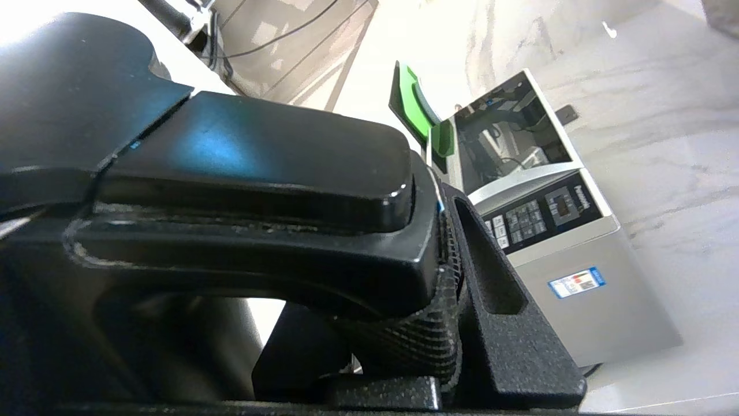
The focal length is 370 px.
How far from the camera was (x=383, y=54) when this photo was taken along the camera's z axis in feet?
3.497

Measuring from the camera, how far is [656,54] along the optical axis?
3.715 ft

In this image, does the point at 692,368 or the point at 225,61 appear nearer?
the point at 692,368

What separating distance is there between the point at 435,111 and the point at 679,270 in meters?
0.658

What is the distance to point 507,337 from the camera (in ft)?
0.236

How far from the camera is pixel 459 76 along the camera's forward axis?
161.4 centimetres

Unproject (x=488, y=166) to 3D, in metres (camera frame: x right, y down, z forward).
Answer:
(0.216, -0.091, 0.695)

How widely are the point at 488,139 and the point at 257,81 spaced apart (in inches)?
49.06

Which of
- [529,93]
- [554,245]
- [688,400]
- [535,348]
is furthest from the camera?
[529,93]

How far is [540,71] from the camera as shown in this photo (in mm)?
1514

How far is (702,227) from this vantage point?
73.5cm

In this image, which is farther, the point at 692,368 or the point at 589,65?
the point at 589,65

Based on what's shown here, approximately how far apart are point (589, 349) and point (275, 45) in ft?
5.013

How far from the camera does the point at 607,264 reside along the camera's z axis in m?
0.498

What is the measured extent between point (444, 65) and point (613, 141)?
800 millimetres

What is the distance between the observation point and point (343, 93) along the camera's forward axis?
0.760 m

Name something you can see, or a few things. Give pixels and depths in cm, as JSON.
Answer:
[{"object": "silver microwave", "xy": [554, 231], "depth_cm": 48.9}]

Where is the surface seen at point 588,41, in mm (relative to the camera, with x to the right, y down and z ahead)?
(839, -674, 1433)
